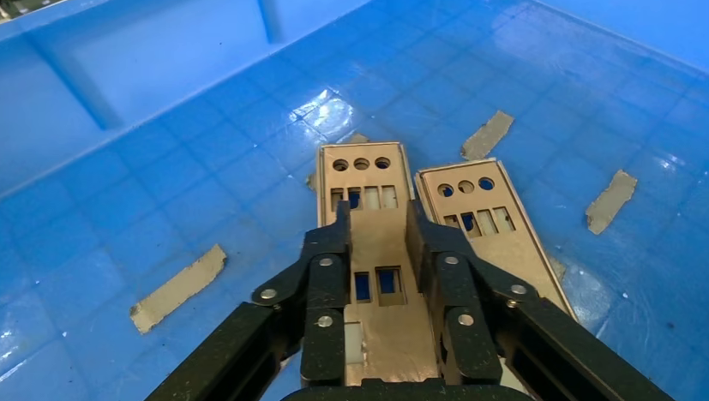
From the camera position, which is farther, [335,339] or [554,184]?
[554,184]

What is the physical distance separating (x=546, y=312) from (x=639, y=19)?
0.838 feet

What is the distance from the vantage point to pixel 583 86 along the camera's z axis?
23.3cm

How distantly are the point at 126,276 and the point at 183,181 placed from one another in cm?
5.6

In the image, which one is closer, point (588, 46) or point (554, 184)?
point (554, 184)

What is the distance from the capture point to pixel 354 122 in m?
0.221

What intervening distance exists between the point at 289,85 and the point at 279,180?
75 mm

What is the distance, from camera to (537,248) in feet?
0.535

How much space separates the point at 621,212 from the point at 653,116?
0.079 m

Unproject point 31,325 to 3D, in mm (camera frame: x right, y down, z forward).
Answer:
(-139, 54, 158)

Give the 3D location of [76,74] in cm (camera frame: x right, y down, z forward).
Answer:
(-13.9, -6.3, 18.7)

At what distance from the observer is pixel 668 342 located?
148 millimetres

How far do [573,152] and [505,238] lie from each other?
0.256 feet

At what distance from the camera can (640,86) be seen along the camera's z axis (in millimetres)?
232

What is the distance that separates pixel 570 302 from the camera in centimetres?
15.8

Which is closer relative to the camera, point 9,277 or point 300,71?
point 9,277

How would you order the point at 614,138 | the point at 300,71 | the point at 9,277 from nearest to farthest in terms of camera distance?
the point at 9,277 < the point at 614,138 < the point at 300,71

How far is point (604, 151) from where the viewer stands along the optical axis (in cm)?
20.5

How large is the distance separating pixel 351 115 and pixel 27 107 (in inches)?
6.42

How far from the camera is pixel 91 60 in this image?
18.7 cm

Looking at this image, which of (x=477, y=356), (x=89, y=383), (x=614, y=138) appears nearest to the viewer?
(x=477, y=356)

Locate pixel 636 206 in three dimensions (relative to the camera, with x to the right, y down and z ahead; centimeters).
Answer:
(14.1, 0.3, 18.4)

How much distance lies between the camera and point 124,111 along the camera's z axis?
0.696 feet
